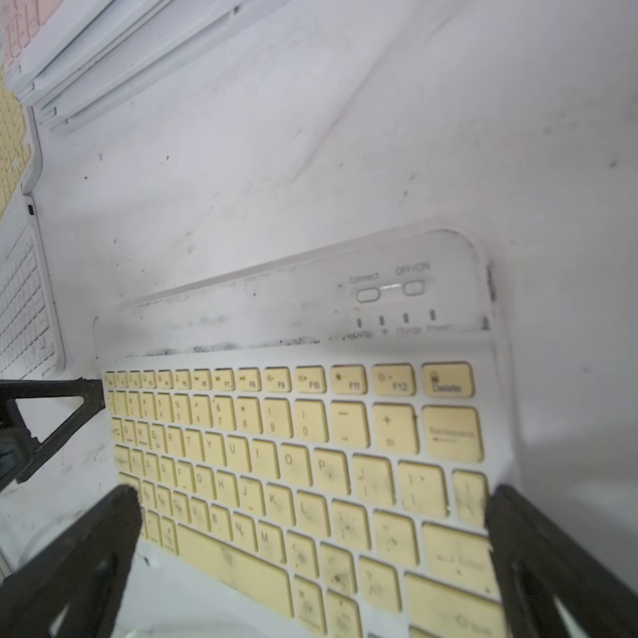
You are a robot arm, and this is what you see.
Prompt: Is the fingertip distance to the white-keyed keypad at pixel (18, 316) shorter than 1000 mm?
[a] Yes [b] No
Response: [a]

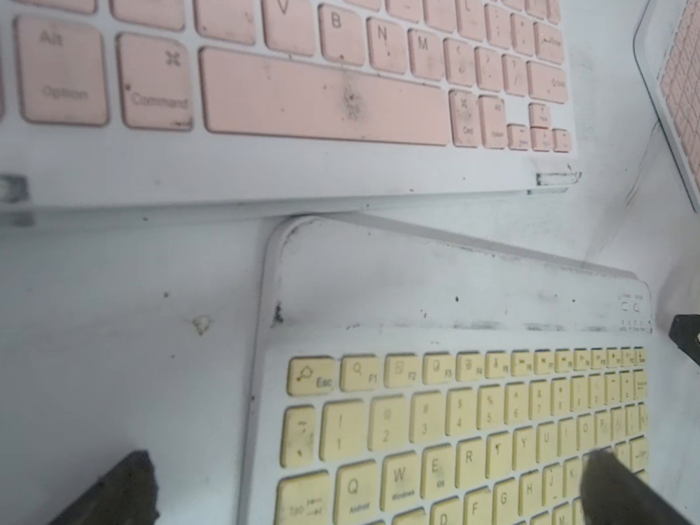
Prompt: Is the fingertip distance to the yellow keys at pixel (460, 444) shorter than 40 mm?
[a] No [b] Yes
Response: [a]

